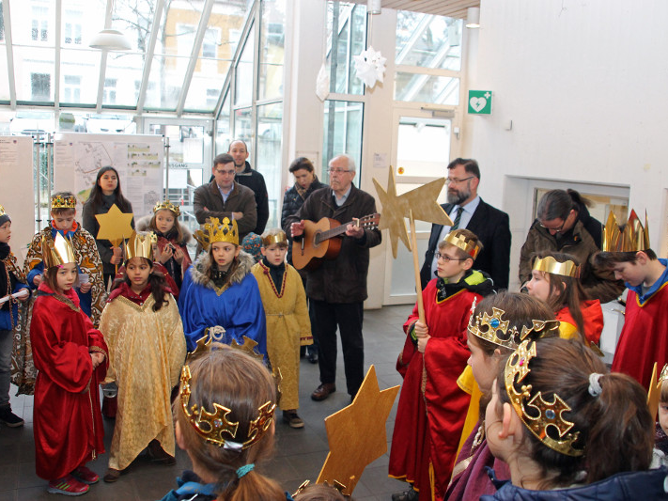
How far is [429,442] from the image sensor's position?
3.19 metres

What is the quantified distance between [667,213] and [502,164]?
1851 mm

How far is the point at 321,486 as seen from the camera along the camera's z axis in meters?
1.52

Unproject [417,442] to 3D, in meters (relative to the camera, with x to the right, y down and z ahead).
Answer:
(0.45, 1.02, 3.32)

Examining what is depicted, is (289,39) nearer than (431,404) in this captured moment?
No

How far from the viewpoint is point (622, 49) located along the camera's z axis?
5.03 meters

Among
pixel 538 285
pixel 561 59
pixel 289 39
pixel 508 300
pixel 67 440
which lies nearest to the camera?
pixel 508 300

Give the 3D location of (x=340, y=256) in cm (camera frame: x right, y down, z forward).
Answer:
(5, 4, 473)

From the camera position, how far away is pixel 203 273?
3995 millimetres

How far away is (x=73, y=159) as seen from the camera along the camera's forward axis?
7.09 metres

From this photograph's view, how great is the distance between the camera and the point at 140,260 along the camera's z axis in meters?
3.76

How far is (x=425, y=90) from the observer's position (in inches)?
309

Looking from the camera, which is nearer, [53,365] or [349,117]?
[53,365]

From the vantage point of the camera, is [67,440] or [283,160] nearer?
[67,440]

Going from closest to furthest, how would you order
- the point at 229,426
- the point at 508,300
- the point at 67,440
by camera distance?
the point at 229,426, the point at 508,300, the point at 67,440

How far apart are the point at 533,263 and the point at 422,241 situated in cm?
508

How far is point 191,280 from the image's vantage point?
404 centimetres

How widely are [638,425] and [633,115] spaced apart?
4375 millimetres

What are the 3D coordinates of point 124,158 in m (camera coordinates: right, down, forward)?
(-2.42, -1.07, 7.27)

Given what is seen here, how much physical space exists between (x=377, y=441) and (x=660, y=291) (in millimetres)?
1626

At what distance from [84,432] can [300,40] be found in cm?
514

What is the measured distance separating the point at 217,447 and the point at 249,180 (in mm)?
5231

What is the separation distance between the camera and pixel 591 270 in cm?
413
